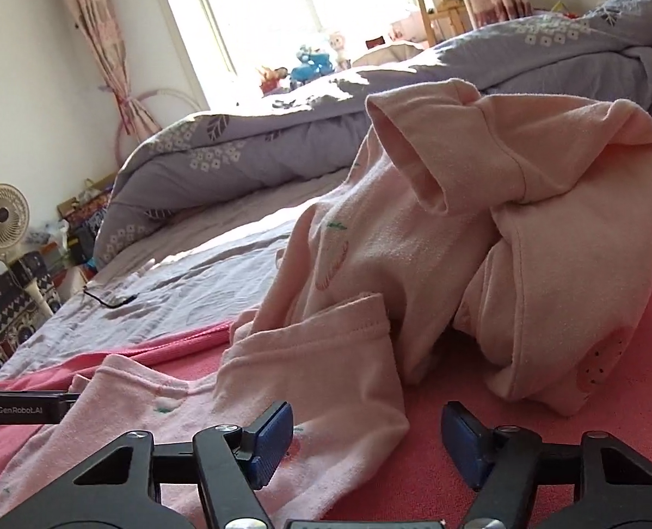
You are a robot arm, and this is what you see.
> So how far away from us is point (488, 143) in this picture? Report lengths in centimetres. Digits only.
16.6
> Are the camera and point (509, 31) separated by more than 40 centimeters?
yes
> How much distance separates the camera from point (363, 0)? Report lengths in centimetres. Digits only.
247.1
